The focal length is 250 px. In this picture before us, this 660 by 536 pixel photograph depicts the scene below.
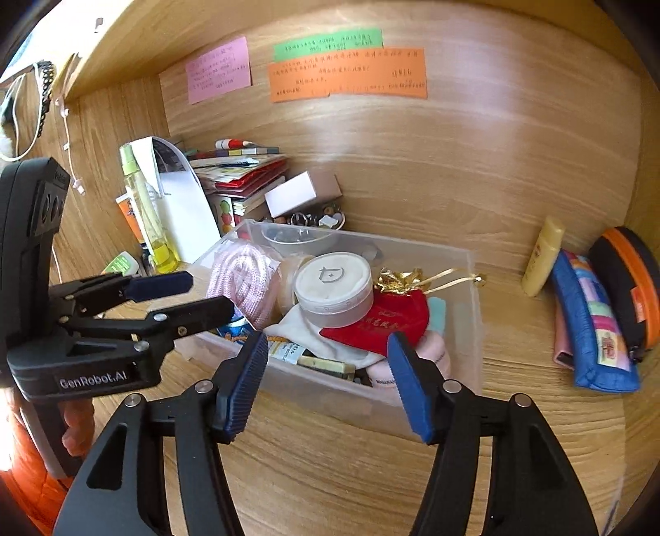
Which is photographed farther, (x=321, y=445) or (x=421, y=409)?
(x=321, y=445)

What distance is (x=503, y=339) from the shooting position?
21.4cm

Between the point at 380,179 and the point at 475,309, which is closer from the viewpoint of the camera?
the point at 475,309

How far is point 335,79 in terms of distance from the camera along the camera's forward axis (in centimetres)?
24.5

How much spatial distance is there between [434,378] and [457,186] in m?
0.27

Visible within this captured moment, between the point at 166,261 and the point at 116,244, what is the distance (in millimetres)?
127

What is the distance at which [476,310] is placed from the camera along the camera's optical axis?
160mm

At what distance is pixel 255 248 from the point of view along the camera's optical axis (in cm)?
21.4

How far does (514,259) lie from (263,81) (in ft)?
1.41

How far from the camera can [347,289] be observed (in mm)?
190

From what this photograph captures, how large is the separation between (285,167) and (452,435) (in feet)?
1.16

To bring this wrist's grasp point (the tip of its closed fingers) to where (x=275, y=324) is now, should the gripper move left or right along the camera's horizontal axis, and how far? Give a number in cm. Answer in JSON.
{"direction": "left", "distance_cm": 4.3}

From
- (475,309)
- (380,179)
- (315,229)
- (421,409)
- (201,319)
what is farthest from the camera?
(380,179)

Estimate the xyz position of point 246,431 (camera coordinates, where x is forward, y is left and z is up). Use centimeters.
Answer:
(17.4, 6.6, -12.9)

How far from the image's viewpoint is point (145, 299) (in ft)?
0.51

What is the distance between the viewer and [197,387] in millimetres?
71

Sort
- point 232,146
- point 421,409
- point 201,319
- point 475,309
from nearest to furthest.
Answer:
1. point 421,409
2. point 201,319
3. point 475,309
4. point 232,146

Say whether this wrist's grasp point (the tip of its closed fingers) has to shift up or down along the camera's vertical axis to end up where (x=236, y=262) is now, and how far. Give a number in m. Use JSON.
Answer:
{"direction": "up", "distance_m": 0.047}

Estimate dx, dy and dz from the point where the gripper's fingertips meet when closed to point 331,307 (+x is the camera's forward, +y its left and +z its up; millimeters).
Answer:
(58, -3, 12)

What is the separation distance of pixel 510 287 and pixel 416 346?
216 mm

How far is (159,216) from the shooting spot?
0.34 metres

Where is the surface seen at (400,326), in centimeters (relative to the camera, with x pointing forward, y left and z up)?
(17.3, -5.3, -3.7)

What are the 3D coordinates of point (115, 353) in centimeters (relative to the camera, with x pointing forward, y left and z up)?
(7.2, 8.4, -3.1)

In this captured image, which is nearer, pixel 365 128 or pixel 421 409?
pixel 421 409

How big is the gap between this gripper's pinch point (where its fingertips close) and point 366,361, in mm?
49

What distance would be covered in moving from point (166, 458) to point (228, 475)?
6.4 cm

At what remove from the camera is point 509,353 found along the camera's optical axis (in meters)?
0.20
